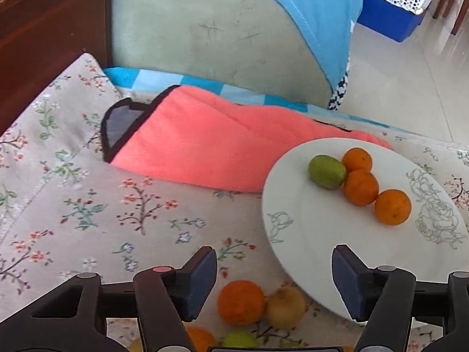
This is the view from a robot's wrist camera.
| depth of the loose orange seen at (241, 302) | 20.8 centimetres |
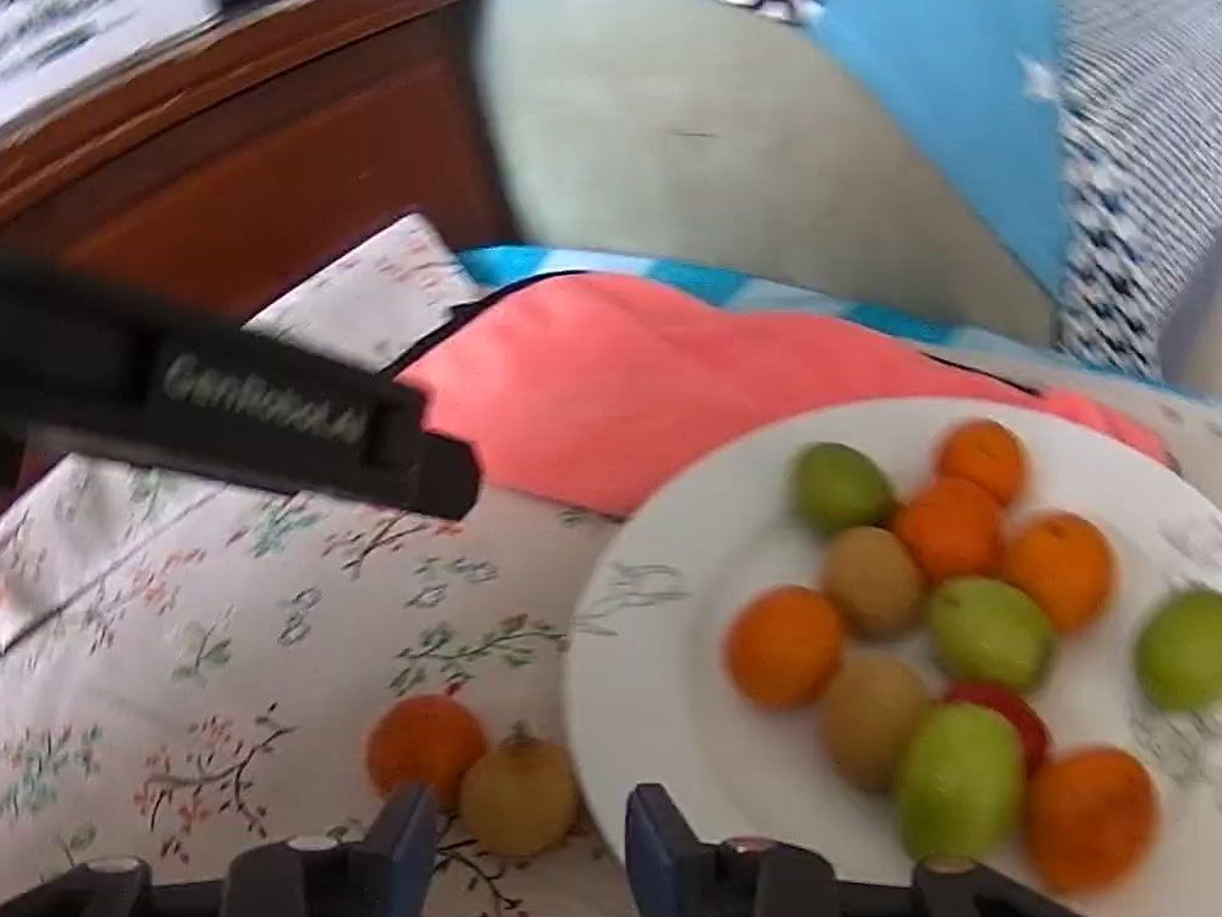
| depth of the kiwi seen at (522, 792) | 21.0 centimetres |
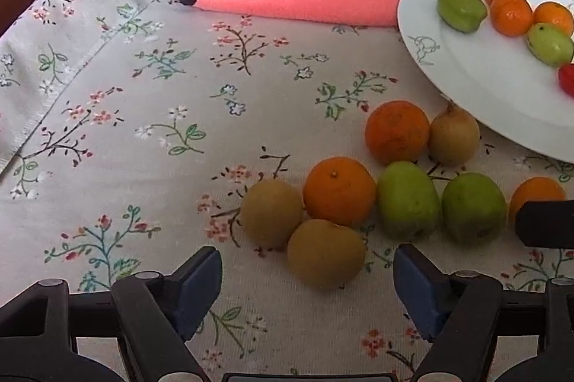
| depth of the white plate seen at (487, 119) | 22.4 centimetres |
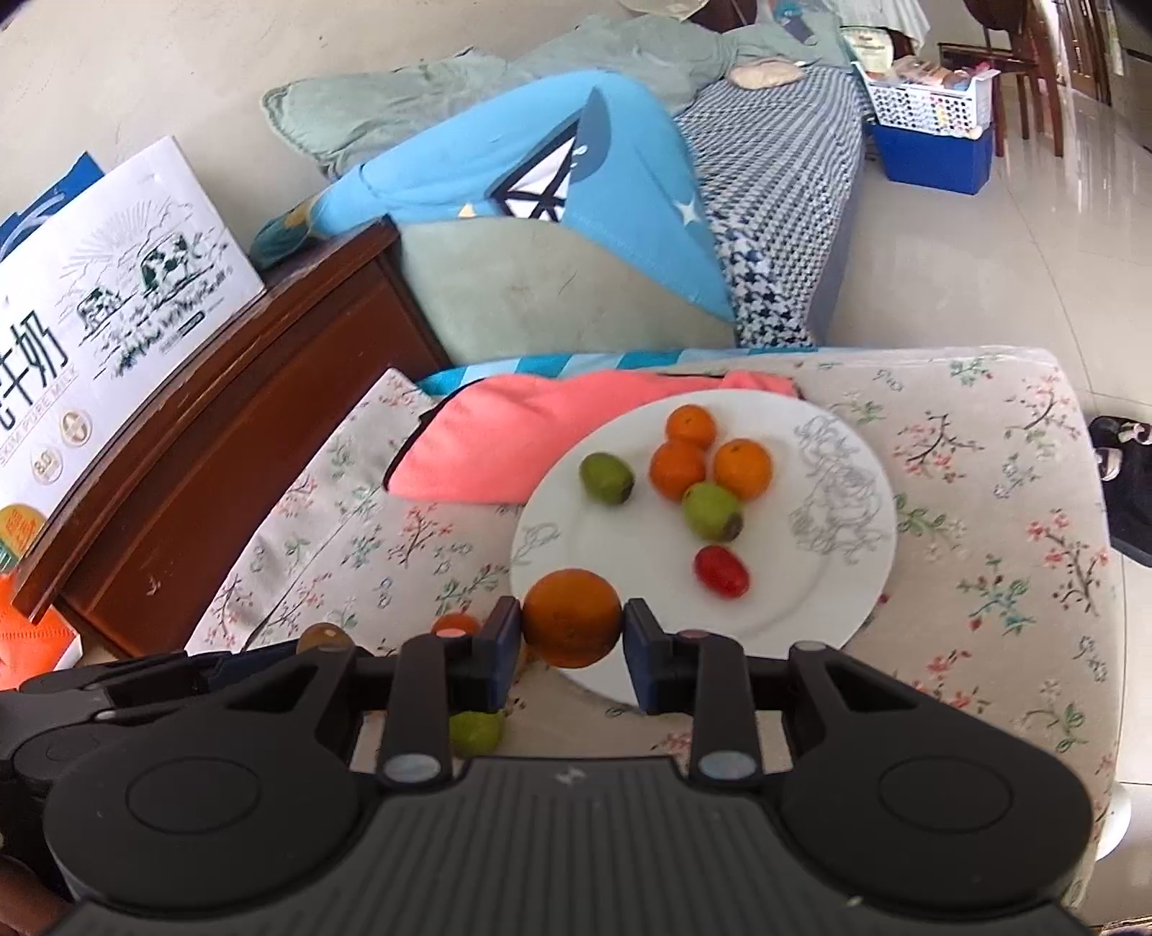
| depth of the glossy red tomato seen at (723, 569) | 23.7 centimetres |
